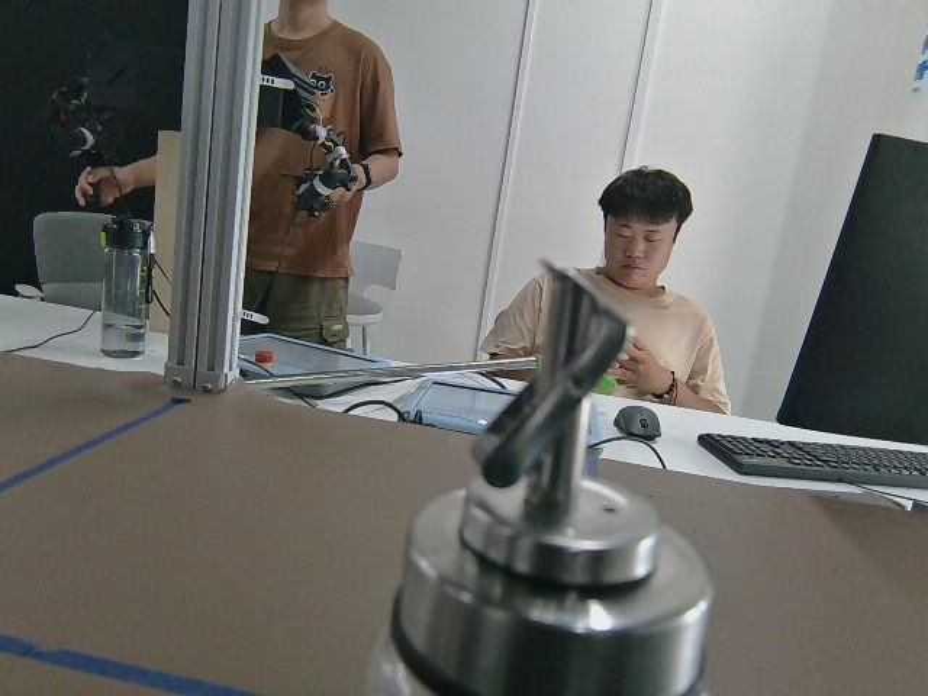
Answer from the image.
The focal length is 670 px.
Working up from the photo's lower edge, would the black monitor be met sooner than the bottle at (126, 268)? -> Yes
Sweeping your eyes across this photo in one direction, from which side, right or left, should you start so that the black monitor is seen before the bottle at (126, 268)? -> Right
If you widened the canvas to add room next to the black monitor on the side away from the bottle at (126, 268), which edge would you extend, right or left? -> Right
